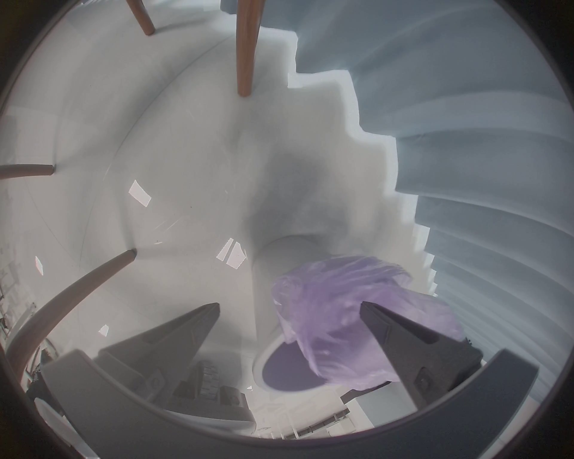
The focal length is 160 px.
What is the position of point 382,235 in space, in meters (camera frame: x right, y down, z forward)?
(0.322, 0.016, 0.468)

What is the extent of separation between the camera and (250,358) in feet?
1.456

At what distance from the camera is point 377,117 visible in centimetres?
25.8

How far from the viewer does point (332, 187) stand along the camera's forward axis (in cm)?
36.4

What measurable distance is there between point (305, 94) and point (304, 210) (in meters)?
0.271

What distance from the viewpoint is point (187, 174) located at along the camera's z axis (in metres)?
0.259

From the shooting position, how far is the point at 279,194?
0.326 m

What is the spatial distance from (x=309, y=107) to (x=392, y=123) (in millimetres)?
186

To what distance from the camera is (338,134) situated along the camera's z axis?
328 mm

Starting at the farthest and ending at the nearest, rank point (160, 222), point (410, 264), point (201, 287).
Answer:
1. point (410, 264)
2. point (201, 287)
3. point (160, 222)

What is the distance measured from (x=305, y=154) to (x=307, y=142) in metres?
0.028

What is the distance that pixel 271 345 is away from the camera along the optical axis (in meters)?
0.124

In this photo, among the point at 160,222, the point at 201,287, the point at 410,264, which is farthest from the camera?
the point at 410,264

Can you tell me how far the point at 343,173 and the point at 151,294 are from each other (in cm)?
57.2

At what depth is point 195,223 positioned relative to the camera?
29.0 cm

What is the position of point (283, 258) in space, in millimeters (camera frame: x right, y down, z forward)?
(-5, 44, 242)

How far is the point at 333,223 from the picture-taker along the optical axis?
397 mm

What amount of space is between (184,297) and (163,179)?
0.278m

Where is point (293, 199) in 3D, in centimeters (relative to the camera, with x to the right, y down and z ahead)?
(1.6, -6.9, 34.0)

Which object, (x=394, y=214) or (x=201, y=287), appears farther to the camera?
(x=394, y=214)

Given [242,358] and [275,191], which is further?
[242,358]

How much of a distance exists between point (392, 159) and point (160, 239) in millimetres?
639
